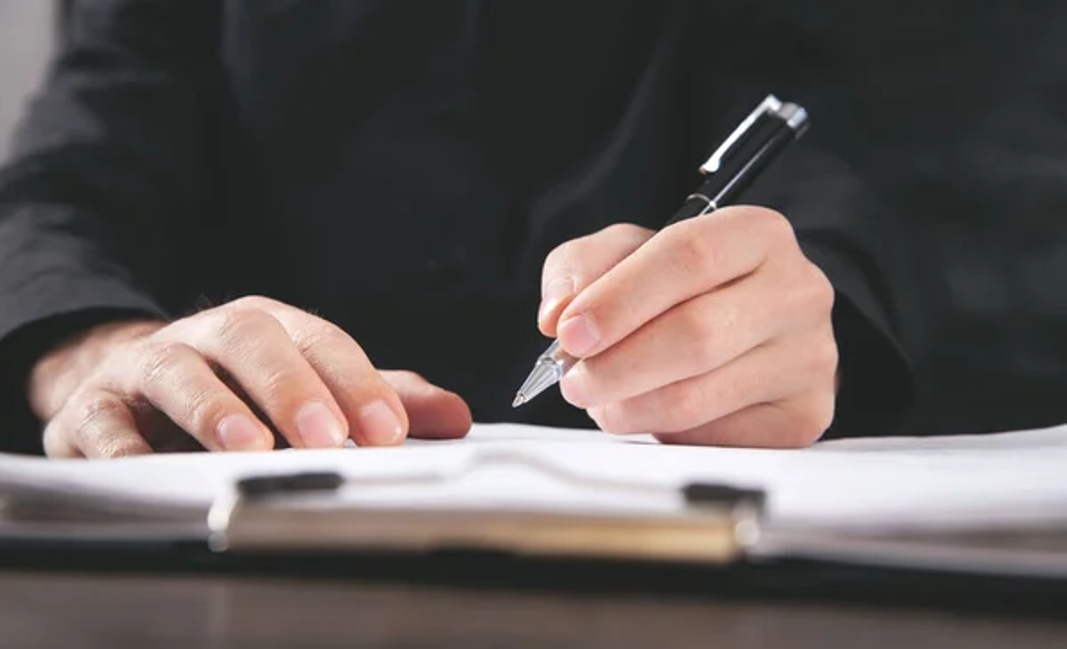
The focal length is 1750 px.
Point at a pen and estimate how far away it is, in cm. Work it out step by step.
Pixel: (708, 198)
Endpoints: (513, 404), (794, 105)
Size in the image = sqrt((794 - 513)^2 + (404 - 105)^2) = 410 px
Actual size ≈ 13.0 cm
Distance = focal length * actual size / size in the image = 1750 * 13.0 / 410 = 55.5 cm
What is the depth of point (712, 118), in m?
0.696
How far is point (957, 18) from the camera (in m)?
0.742
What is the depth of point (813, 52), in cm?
70.4
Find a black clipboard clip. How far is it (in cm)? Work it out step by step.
Pixel: (481, 525)
Endpoints: (208, 514), (758, 525)
Size in the image = sqrt((758 - 208)^2 + (525 - 514)^2) = 550 px
Actual size ≈ 10.5 cm
Distance = focal length * actual size / size in the image = 1750 * 10.5 / 550 = 33.4 cm
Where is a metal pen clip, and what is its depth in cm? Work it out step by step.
Pixel: (749, 121)
Endpoints: (701, 166), (797, 105)
Size in the image = sqrt((797 - 701)^2 + (166 - 105)^2) = 114 px
Actual size ≈ 3.7 cm
Distance = focal length * actual size / size in the image = 1750 * 3.7 / 114 = 56.8 cm
